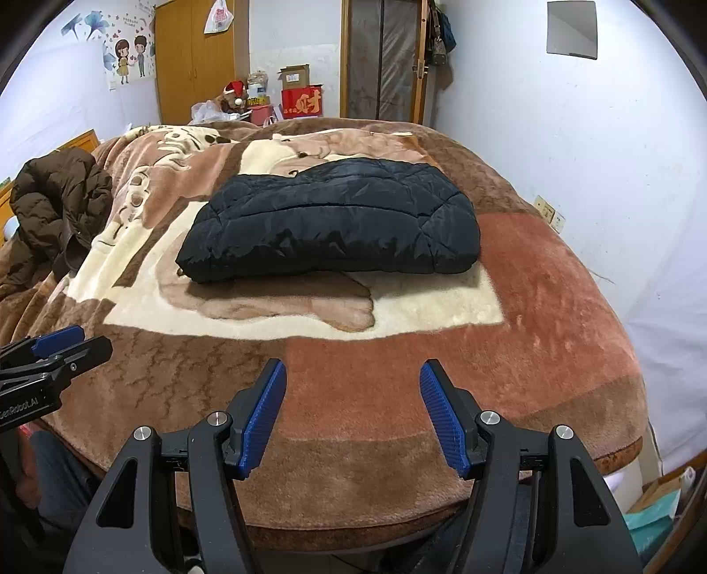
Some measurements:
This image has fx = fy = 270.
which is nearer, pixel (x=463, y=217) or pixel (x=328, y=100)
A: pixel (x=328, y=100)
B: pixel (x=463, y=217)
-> B
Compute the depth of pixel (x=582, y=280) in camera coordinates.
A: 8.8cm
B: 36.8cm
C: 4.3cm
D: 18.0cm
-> B
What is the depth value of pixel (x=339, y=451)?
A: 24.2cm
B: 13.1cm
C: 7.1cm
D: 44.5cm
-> A
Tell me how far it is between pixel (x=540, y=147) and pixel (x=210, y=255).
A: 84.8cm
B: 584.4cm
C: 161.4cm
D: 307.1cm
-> C
